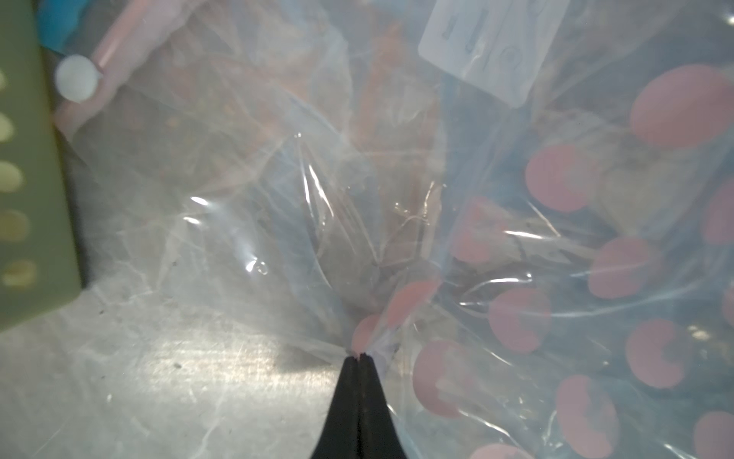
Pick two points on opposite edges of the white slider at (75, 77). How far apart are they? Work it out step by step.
Actual size ≈ 1.7 cm
Endpoints: (65, 98), (86, 57)
Apparent size = √((86 - 65)² + (98 - 57)²) = 46 px
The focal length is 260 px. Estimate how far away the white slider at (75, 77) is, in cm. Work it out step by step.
Depth = focal length × actual size / apparent size = 260 × 1.7 / 46 = 9.6 cm
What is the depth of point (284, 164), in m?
0.109
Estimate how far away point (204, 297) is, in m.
0.111
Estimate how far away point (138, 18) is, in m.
0.101
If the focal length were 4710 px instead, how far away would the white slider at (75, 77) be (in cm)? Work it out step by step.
Depth = focal length × actual size / apparent size = 4710 × 1.7 / 46 = 174.1 cm
